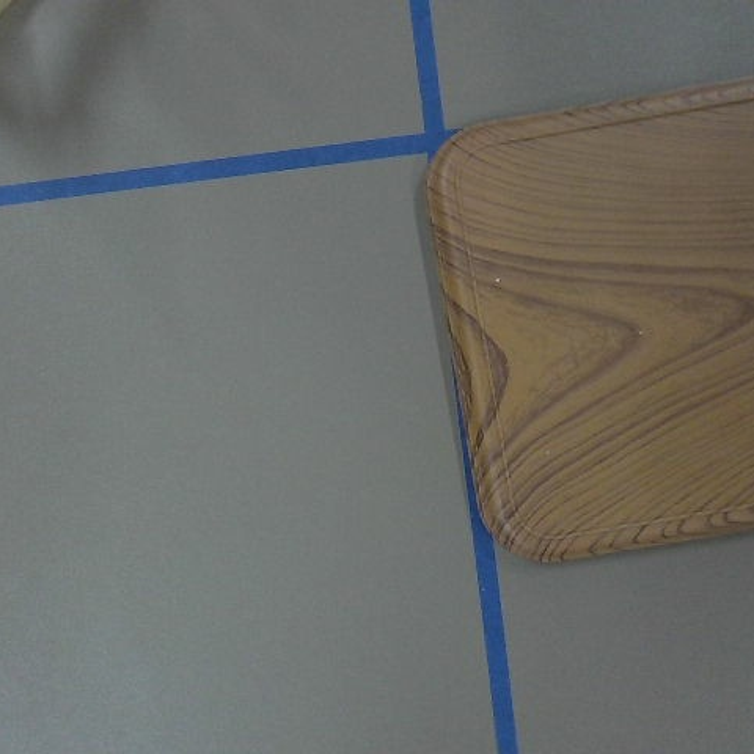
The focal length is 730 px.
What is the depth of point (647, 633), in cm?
35.5
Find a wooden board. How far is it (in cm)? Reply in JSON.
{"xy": [644, 313], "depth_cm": 34.7}
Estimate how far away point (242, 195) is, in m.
0.37
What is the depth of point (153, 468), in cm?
36.7
